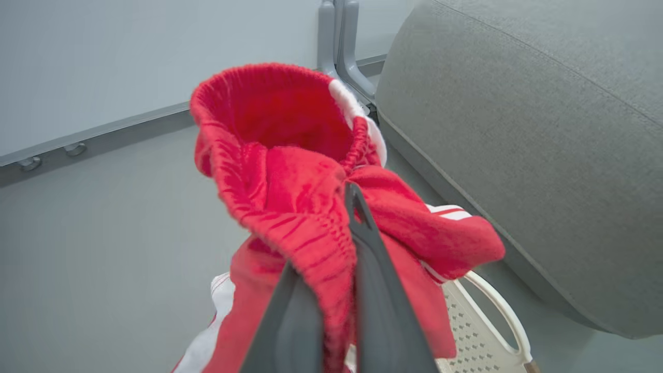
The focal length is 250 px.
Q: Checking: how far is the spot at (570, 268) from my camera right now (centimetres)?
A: About 32.9 centimetres
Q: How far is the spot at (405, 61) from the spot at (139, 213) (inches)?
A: About 23.4 inches
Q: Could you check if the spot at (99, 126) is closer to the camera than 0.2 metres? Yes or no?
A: No
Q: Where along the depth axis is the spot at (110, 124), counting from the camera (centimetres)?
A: About 51.8 centimetres
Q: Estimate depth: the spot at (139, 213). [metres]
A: About 0.497 metres
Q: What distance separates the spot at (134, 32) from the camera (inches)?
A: About 17.1 inches
